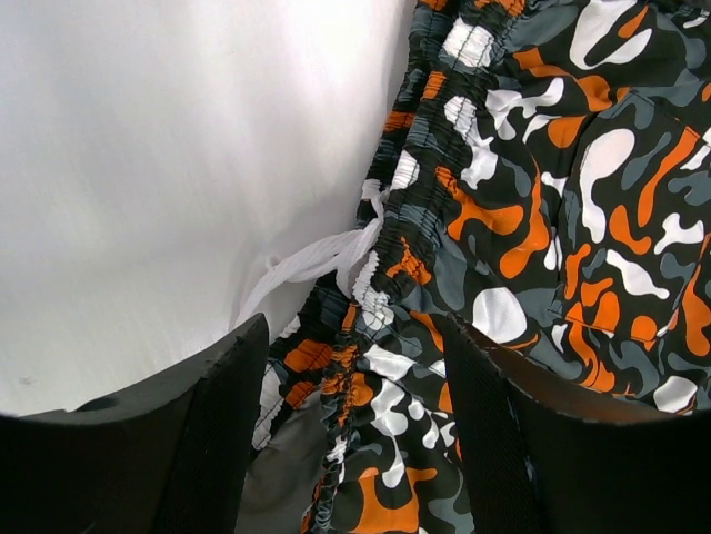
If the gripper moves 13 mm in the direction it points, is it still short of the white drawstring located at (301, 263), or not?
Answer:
Yes
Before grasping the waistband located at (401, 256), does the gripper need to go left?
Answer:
No
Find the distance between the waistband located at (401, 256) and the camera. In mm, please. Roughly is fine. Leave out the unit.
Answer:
170
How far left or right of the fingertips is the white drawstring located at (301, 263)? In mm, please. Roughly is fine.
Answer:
19 left
